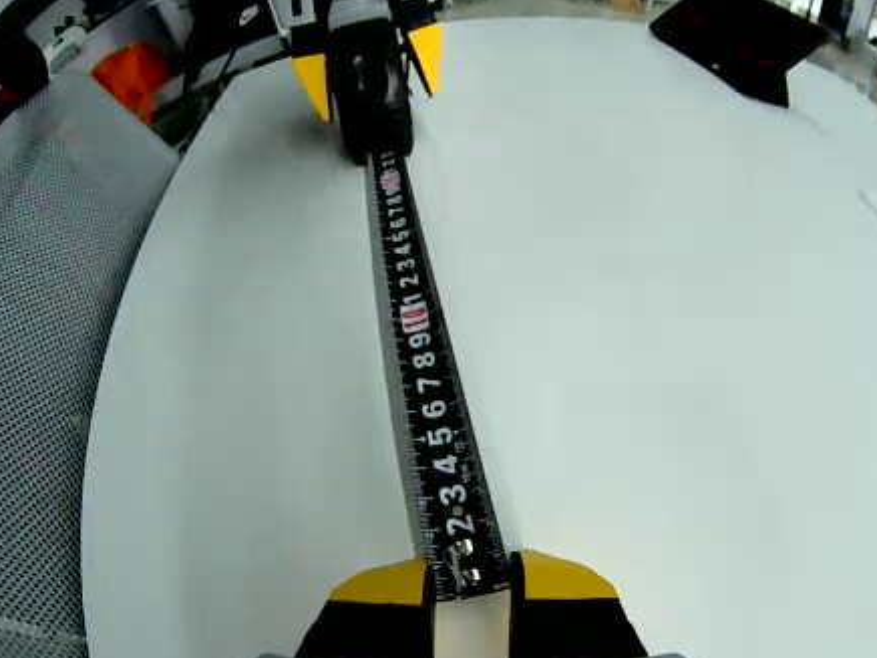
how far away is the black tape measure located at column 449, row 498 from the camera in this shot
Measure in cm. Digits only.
12.9
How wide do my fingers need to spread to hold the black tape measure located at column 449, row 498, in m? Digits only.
0.026
